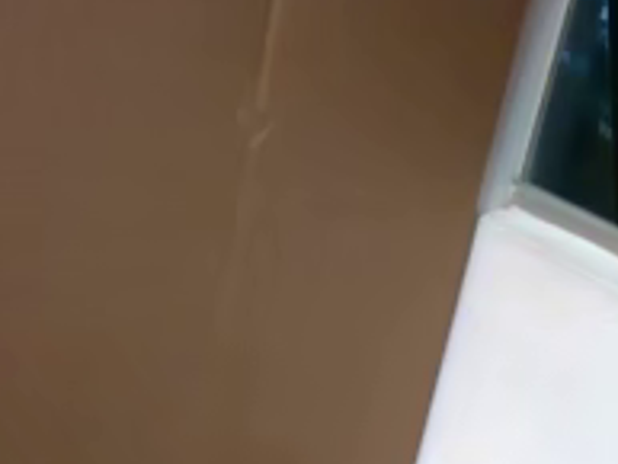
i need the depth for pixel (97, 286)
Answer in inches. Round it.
~25in

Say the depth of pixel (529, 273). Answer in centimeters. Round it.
~79cm

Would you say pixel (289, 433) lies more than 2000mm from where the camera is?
No

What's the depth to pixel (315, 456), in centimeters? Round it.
~80cm

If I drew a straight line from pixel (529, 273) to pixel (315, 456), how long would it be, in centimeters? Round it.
~21cm

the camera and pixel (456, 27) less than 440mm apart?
No

